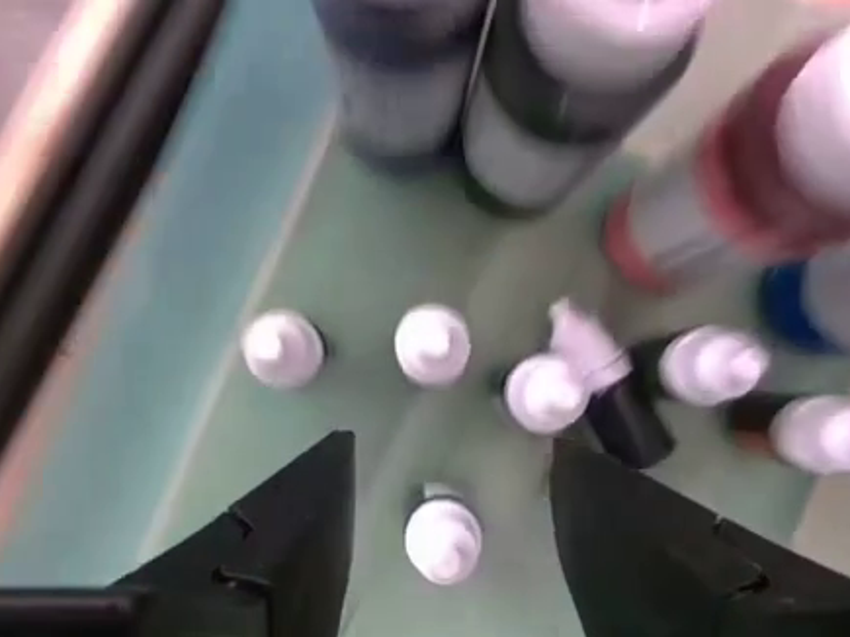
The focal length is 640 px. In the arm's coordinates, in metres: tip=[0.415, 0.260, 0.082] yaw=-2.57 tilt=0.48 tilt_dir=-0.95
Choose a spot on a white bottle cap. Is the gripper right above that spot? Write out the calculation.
White bottle cap: at (430, 335)
Going straight down, the gripper lands at: (451, 457)
Error right in the image: about -0.006 m
Error up in the image: about 0.028 m
Image right, in the arm's axes = (cos(yaw), sin(yaw)) = (cos(-2.57), sin(-2.57)) = (-0.841, -0.541)
Image up, in the arm's axes = (-sin(yaw), cos(yaw)) = (0.541, -0.841)
Move = error right * image right + error up * image up = -0.006 * (-0.841, -0.541) + 0.028 * (0.541, -0.841) = (0.020, -0.020) m
Goal = tip + move = (0.415, 0.260) + (0.020, -0.020) = (0.435, 0.240) m
Length of the move = sqrt(0.020^2 + (-0.020)^2) = 0.028 m
Lined up (within 0.02 m)? 0.028 >= 0.02, so no
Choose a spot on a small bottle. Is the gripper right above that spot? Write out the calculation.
Small bottle: at (825, 432)
Going straight down, the gripper lands at: (451, 457)
Error right in the image: about 0.084 m
Error up in the image: about 0.007 m
Image right, in the arm's axes = (cos(yaw), sin(yaw)) = (cos(-2.57), sin(-2.57)) = (-0.841, -0.541)
Image up, in the arm's axes = (-sin(yaw), cos(yaw)) = (0.541, -0.841)
Move = error right * image right + error up * image up = 0.084 * (-0.841, -0.541) + 0.007 * (0.541, -0.841) = (-0.067, -0.051) m
Goal = tip + move = (0.415, 0.260) + (-0.067, -0.051) = (0.348, 0.209) m
Length of the move = sqrt((-0.067)^2 + (-0.051)^2) = 0.084 m
Lined up (within 0.02 m)? 0.084 >= 0.02, so no
